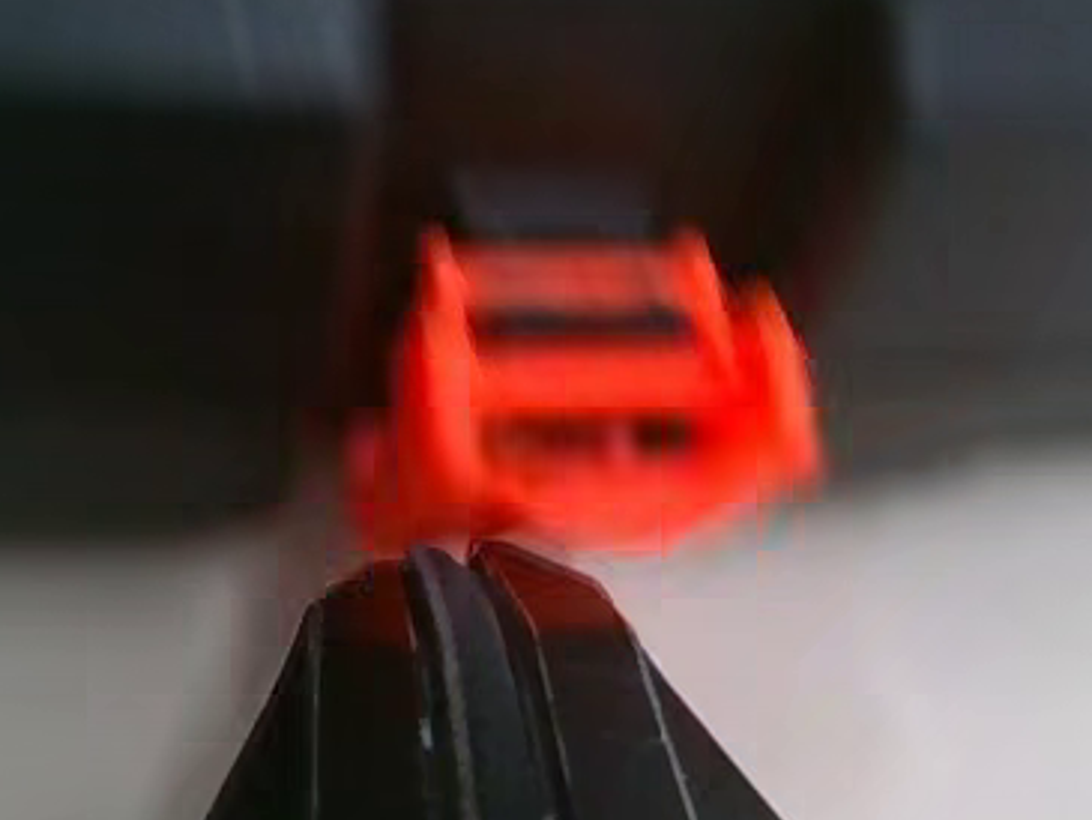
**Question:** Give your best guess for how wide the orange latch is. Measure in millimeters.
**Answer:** 30

